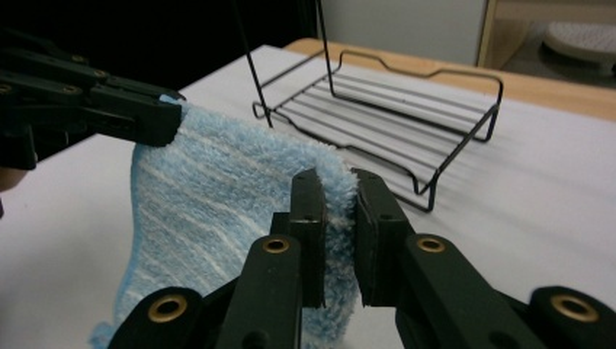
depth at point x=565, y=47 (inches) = 55.2
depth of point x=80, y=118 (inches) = 5.8
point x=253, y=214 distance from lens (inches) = 5.0
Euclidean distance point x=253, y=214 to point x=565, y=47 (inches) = 72.1
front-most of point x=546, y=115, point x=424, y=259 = point x=424, y=259
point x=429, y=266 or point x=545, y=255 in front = point x=429, y=266
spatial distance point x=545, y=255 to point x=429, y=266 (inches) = 8.1
